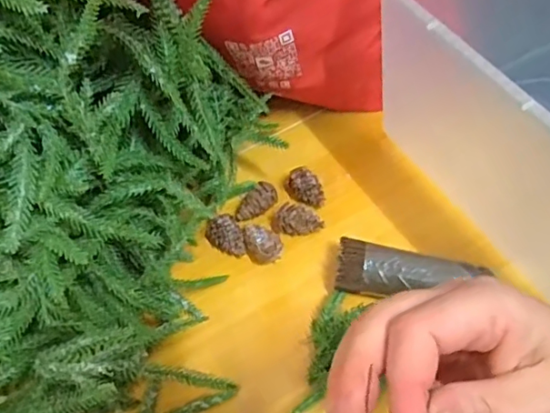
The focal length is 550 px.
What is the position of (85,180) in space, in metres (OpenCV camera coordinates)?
(-0.115, -0.016, 0.341)

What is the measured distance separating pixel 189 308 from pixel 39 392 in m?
0.11

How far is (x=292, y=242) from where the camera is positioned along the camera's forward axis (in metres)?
0.42

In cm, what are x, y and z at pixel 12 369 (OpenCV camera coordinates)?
(-15.4, 9.6, 32.8)

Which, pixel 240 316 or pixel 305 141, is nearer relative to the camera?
pixel 240 316

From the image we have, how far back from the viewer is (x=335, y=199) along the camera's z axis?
0.44 meters

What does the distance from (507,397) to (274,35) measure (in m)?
0.28

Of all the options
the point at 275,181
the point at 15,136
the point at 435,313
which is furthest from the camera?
the point at 275,181

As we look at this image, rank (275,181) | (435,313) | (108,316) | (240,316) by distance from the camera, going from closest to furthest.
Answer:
1. (435,313)
2. (108,316)
3. (240,316)
4. (275,181)

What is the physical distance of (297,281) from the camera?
0.41 meters

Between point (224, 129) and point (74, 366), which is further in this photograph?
point (224, 129)

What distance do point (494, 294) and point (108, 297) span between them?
0.24 meters

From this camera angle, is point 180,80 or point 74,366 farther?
point 180,80

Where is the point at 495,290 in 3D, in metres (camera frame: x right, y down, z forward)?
(0.079, 0.030, 0.195)

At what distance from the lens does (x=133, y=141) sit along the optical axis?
0.40 meters

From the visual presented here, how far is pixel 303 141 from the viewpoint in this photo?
18.75 inches

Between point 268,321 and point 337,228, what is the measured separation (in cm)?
8.8

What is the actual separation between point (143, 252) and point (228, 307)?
0.247ft

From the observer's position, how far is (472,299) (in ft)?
0.63

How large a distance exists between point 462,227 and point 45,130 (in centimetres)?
29.4

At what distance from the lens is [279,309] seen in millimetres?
407

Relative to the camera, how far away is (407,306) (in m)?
0.19

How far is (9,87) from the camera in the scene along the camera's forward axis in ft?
1.03
